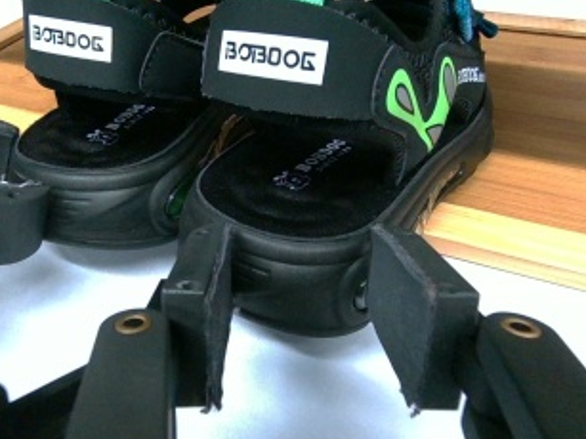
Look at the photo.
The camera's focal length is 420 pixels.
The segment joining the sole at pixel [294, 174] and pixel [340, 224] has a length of four centimetres.
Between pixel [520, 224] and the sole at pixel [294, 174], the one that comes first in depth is the sole at pixel [294, 174].
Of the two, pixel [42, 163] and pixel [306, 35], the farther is pixel [42, 163].
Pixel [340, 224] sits ten centimetres from the camera.
